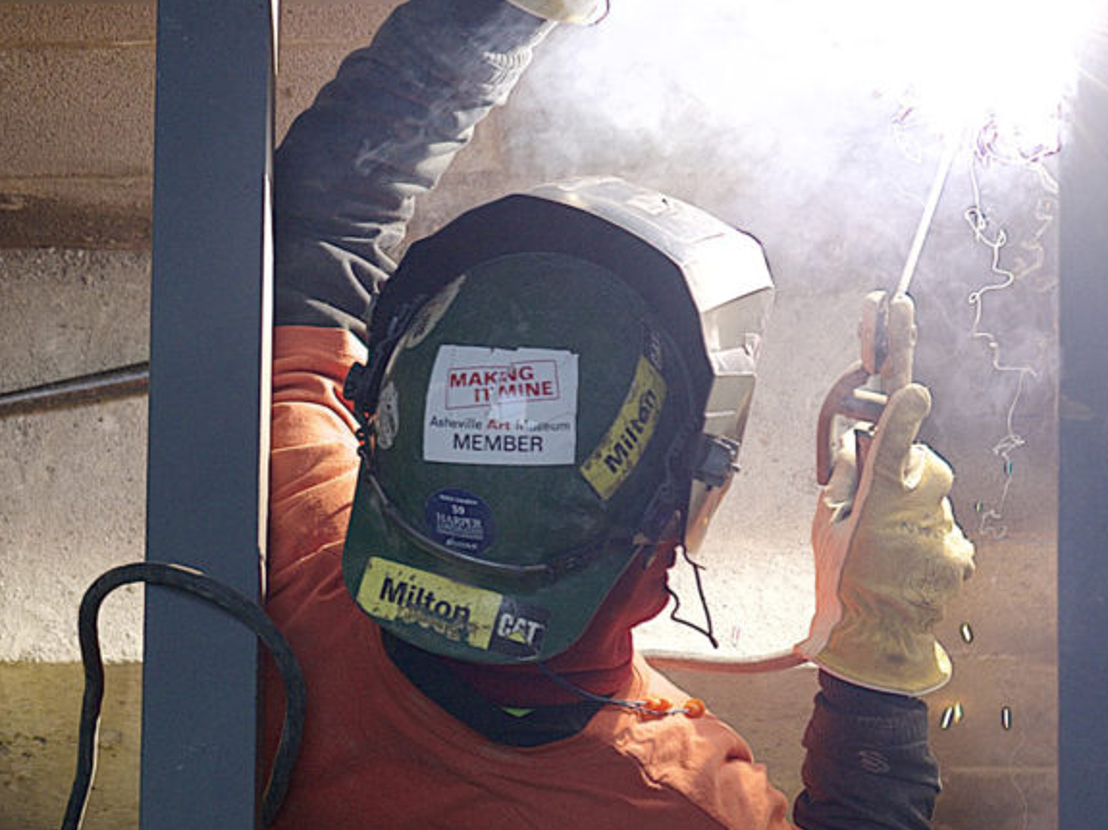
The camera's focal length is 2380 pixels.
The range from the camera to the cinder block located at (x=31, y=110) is 2.22 metres.
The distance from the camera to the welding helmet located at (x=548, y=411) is 1.50 metres.
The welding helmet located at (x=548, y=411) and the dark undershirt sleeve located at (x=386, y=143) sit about 0.31 metres from each other.
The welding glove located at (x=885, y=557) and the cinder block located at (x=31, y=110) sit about 0.96 metres from each other.
